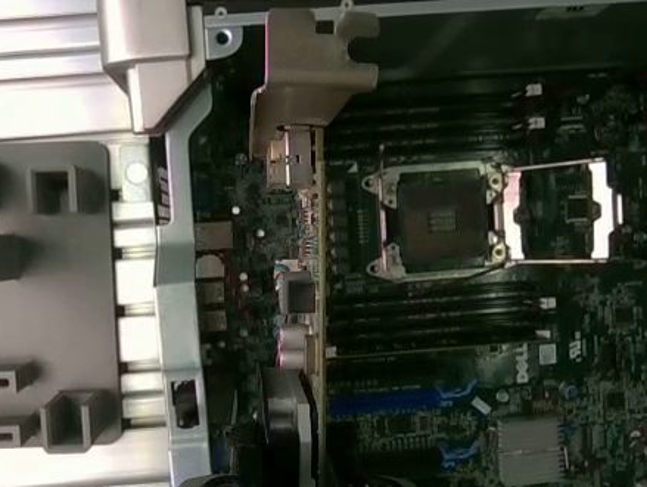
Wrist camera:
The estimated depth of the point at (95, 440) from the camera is 0.36 metres.
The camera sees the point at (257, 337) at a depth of 0.38 metres.
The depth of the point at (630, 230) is 0.40 metres.
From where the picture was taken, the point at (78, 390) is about 0.38 metres away.
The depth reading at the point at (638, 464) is 0.41 metres.
